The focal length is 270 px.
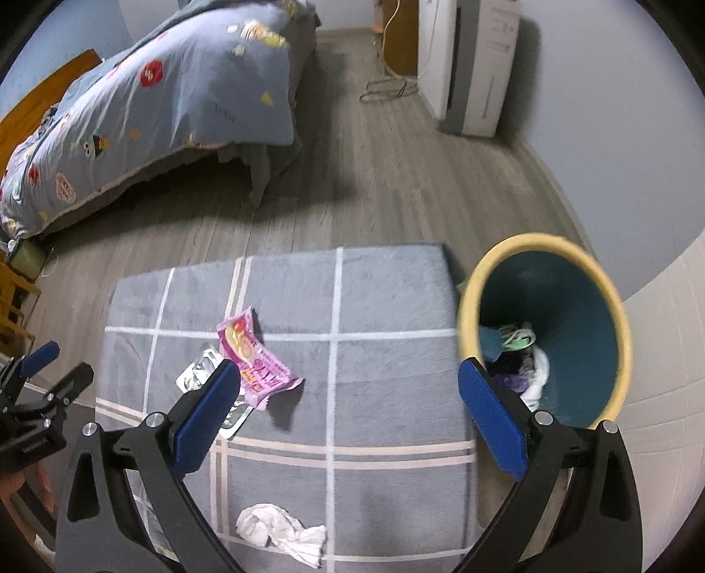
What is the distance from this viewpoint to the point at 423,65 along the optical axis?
30.25 inches

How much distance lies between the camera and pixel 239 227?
0.664 m

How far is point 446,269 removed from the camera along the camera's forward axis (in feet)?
0.983

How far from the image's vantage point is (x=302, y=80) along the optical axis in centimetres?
114.2

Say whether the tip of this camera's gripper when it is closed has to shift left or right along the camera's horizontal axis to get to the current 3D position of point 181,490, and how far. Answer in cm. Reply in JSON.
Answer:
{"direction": "left", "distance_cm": 4.0}

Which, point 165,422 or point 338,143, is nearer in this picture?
point 165,422

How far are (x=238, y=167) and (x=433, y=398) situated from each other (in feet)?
2.887

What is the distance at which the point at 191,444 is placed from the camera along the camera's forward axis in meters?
0.063

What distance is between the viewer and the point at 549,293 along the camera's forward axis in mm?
324

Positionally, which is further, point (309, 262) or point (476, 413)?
point (309, 262)

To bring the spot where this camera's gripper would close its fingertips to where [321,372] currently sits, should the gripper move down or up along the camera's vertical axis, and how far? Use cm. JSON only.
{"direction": "down", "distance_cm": 4.8}

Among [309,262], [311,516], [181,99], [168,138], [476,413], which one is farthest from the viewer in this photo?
[168,138]

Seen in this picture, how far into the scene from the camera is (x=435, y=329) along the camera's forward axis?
268 mm

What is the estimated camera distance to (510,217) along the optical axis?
61.7cm

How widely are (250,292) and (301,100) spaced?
1100 millimetres

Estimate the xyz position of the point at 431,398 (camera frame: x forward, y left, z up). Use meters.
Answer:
(0.238, -0.079, -0.106)

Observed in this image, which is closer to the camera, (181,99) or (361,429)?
(361,429)

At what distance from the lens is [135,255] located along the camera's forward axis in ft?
2.191

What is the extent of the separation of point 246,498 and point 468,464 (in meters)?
0.227

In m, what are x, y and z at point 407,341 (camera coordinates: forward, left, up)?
(0.267, -0.059, -0.054)

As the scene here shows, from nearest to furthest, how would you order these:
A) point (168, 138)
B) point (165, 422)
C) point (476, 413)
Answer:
point (165, 422) → point (476, 413) → point (168, 138)

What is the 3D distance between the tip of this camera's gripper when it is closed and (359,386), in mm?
138

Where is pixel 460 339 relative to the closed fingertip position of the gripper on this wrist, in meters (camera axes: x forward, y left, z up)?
(0.109, -0.104, -0.011)

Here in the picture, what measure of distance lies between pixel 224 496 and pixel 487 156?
3.412 ft

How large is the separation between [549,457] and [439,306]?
0.239m

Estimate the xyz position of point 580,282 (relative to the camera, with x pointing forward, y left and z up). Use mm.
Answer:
(272, -318, 8)

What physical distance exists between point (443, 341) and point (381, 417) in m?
0.098
